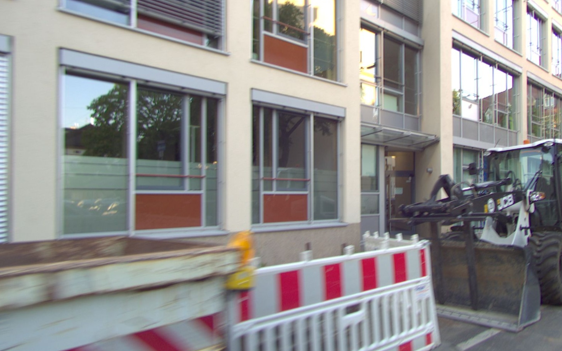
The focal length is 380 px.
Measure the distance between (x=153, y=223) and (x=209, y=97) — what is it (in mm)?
2351

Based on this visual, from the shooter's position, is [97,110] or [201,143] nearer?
[201,143]

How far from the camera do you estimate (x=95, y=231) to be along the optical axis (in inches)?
235

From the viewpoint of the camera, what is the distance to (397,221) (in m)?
5.10

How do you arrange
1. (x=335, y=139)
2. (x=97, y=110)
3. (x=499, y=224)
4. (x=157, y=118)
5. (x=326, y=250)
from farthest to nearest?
(x=157, y=118)
(x=97, y=110)
(x=335, y=139)
(x=326, y=250)
(x=499, y=224)

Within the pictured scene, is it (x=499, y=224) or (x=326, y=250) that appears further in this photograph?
(x=326, y=250)

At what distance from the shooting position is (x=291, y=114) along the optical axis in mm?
8225

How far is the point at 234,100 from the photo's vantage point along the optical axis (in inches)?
286

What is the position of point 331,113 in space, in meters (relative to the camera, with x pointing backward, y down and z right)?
(-8.70, -1.36, 1.17)

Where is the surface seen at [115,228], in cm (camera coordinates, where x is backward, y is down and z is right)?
(-614, 81, -258)

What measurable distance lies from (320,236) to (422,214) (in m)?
3.52

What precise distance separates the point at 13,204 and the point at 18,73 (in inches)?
65.9

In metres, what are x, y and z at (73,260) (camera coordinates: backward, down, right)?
(-5.57, 1.16, -2.93)

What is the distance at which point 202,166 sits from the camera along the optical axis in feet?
27.7

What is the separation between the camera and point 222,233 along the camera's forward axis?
7.03m

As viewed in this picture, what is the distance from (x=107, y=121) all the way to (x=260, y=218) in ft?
19.2

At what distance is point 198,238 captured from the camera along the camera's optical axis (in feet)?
21.9

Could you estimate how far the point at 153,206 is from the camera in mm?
6481

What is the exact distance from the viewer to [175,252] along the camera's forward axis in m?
6.43

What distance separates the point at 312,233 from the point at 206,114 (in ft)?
11.3

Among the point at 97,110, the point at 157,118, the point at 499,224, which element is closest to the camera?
the point at 499,224

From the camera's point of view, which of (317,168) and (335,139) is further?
(317,168)

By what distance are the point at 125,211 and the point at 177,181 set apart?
954 mm
